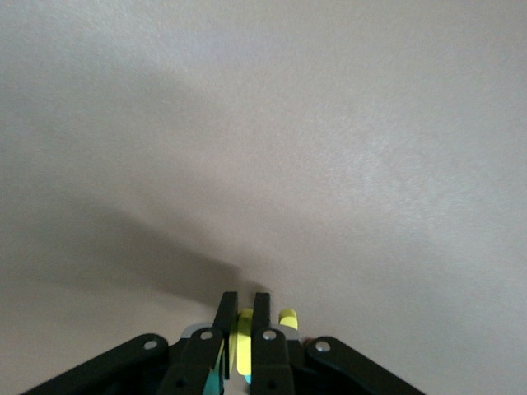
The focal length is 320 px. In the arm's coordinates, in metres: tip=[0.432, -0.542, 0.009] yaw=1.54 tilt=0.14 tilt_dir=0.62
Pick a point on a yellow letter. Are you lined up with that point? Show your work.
Yellow letter: pixel (244, 332)
Going straight down, the gripper lands at: (245, 306)
Gap right in the image ≈ -0.001 m
Gap up in the image ≈ 0.003 m
Image right, in the arm's axes = (cos(yaw), sin(yaw)) = (cos(1.54), sin(1.54)) = (0.031, 1.000)
Image up, in the arm's axes = (-sin(yaw), cos(yaw)) = (-1.000, 0.031)
Move = gap right × image right + gap up × image up = -0.001 × (0.031, 1.000) + 0.003 × (-1.000, 0.031) = (-0.003, -0.001) m
New position = tip + move = (0.432, -0.542) + (-0.003, -0.001) = (0.429, -0.543) m
Length of the move = √((-0.003)² + (-0.001)²) = 0.003 m
Lined up (within 0.02 m)? 0.003 < 0.02, so yes
